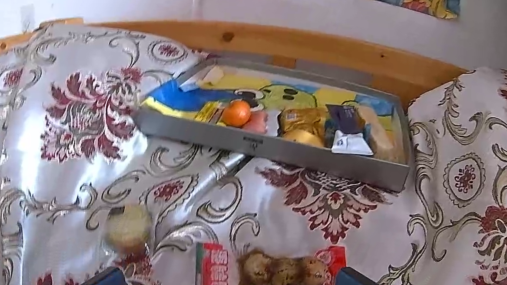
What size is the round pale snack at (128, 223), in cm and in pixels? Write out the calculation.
Real span ≈ 5.2 cm
Edges: (125, 255), (131, 204)
Span in the image = √((131 − 125)² + (255 − 204)²) = 51 px
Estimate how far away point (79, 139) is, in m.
0.393
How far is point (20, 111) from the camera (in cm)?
35.4
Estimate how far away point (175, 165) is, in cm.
41.0
